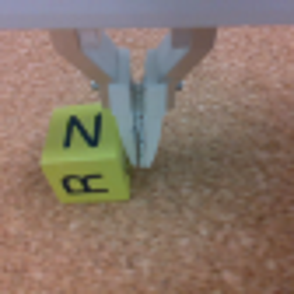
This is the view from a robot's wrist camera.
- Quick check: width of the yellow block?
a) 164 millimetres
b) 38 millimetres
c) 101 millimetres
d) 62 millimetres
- b) 38 millimetres
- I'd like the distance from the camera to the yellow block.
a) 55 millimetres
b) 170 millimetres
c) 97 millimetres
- b) 170 millimetres
